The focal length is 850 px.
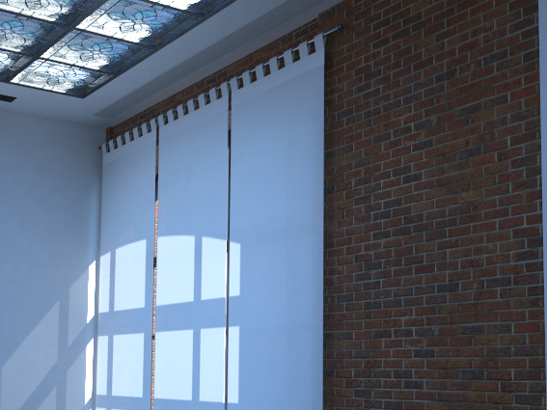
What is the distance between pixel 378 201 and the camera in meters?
5.82

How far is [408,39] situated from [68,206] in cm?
466

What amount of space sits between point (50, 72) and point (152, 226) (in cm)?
169

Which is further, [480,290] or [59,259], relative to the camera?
[59,259]

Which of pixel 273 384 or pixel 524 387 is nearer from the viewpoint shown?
pixel 524 387

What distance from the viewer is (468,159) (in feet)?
17.2

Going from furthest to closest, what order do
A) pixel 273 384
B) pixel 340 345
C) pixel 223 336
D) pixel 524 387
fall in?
pixel 223 336, pixel 273 384, pixel 340 345, pixel 524 387

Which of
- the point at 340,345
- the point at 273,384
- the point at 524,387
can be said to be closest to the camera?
the point at 524,387

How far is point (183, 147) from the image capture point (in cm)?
792

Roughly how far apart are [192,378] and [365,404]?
83.8 inches

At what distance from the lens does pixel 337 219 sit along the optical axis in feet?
20.2

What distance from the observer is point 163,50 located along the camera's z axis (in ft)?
24.0

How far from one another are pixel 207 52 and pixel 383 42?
1871 mm

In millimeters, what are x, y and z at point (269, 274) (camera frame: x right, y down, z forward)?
(-30, 536, 6591)

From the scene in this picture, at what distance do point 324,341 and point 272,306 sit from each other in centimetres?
61

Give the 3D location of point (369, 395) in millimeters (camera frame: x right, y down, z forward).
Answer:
(638, 1264, 5641)

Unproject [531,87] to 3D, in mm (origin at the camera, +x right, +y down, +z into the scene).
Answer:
(1429, -645, 4948)

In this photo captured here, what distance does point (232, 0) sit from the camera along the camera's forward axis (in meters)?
6.41

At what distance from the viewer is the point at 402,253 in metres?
5.57

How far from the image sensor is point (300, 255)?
20.7 ft

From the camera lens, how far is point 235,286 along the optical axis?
695cm

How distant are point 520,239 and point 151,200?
4309mm

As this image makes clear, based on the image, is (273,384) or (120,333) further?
(120,333)
